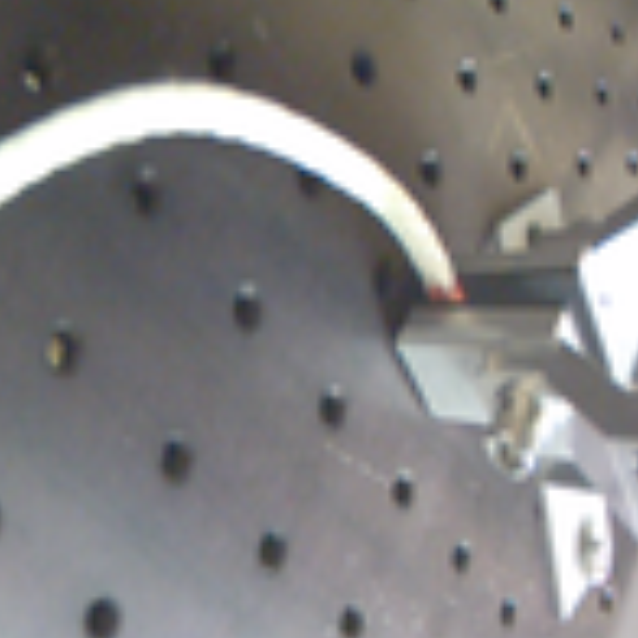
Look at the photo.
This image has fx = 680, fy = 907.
* **range to the spot at pixel (x=185, y=569):** 11.5 cm
* **the spot at pixel (x=471, y=113) distance from the spot at pixel (x=471, y=615):** 9.3 cm
* **the spot at pixel (x=48, y=602) z distance from camera:** 10.0 cm
* **extra depth of the spot at pixel (x=471, y=615) over the spot at pixel (x=263, y=9):** 3.2 cm
* **depth difference (the spot at pixel (x=634, y=74) farther than the spot at pixel (x=524, y=582)):** 4.9 cm
* **range to the spot at pixel (x=471, y=113):** 16.5 cm
* **the spot at pixel (x=634, y=74) to the spot at pixel (x=263, y=9) dist:** 15.7 cm
